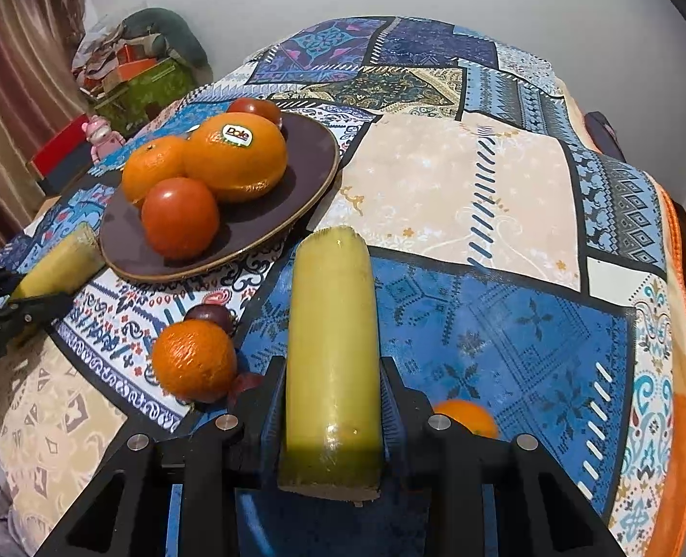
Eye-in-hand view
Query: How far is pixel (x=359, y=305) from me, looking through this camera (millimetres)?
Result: About 109 mm from the camera.
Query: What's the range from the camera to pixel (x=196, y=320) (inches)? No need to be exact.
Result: Somewhere near 4 in.
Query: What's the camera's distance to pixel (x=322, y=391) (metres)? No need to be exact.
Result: Its depth is about 0.09 m.
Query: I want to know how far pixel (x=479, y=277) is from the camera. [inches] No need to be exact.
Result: Roughly 6 in from the viewpoint.
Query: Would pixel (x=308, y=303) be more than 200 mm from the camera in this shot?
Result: No
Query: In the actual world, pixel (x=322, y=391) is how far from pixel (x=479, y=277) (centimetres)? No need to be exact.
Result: Looks like 10 cm.
